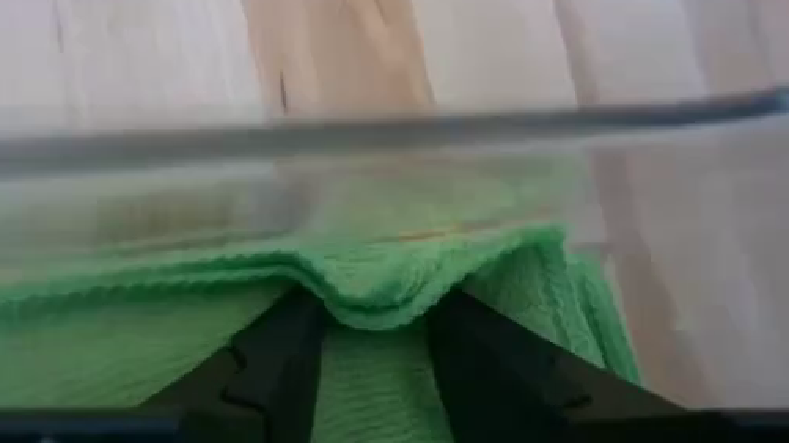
how far from the small darker green microfiber towel at <373, 280> are the gripper tips right now
[inches] Answer in JSON. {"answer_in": 0.4}
